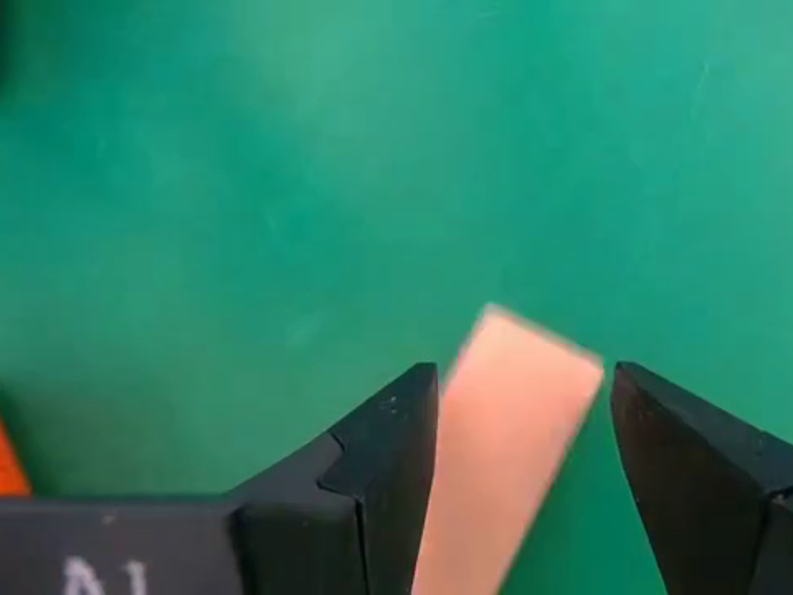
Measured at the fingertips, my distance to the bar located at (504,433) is 0.4 in.
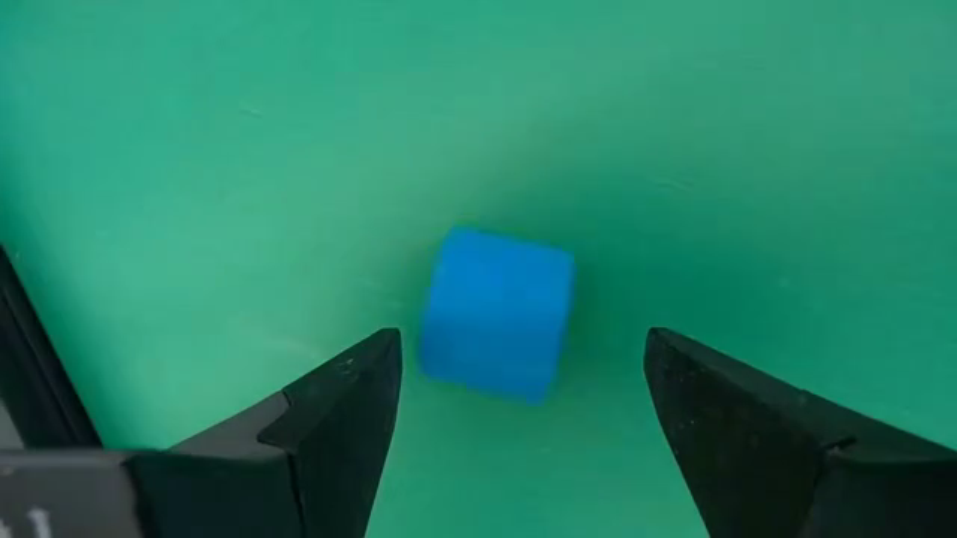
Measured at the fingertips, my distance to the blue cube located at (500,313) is 0.5 in.
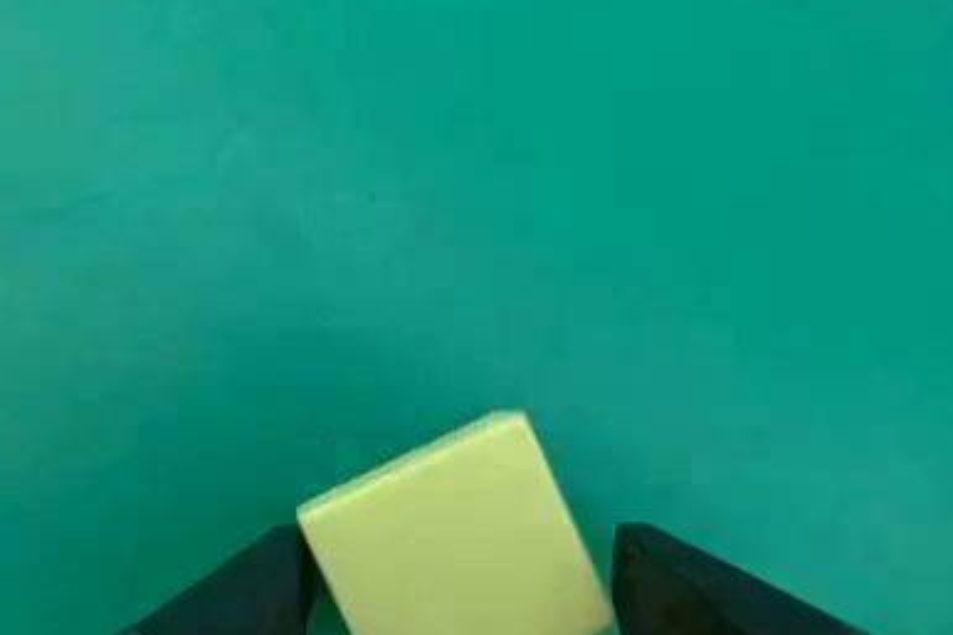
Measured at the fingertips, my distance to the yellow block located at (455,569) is 0.6 in.
